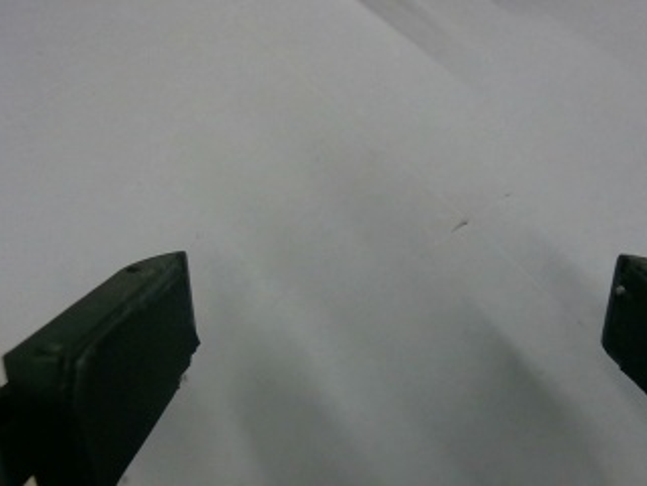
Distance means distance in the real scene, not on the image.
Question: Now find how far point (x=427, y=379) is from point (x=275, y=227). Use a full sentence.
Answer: In the real scene, point (x=275, y=227) and point (x=427, y=379) are separated by 2.3 in, point to point.

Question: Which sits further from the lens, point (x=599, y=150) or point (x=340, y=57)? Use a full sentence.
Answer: Depth comparison of point (x=340, y=57) and point (x=599, y=150): the farther is point (x=340, y=57).

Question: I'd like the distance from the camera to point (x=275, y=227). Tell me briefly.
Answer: The image puts point (x=275, y=227) at a depth of 5.1 in.

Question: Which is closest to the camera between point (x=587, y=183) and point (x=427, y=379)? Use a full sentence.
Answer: For point (x=587, y=183) versus point (x=427, y=379), closer to the camera is point (x=427, y=379).

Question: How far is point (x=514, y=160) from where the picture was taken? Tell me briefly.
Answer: Point (x=514, y=160) is at a depth of 5.3 in.

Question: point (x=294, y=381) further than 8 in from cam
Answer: No.

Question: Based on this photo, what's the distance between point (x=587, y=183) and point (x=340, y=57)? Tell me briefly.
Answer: The distance from point (x=587, y=183) to point (x=340, y=57) is 3.7 in.

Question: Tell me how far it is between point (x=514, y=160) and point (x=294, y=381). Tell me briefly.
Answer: Going straight from point (x=514, y=160) to point (x=294, y=381) covers 3.7 in.

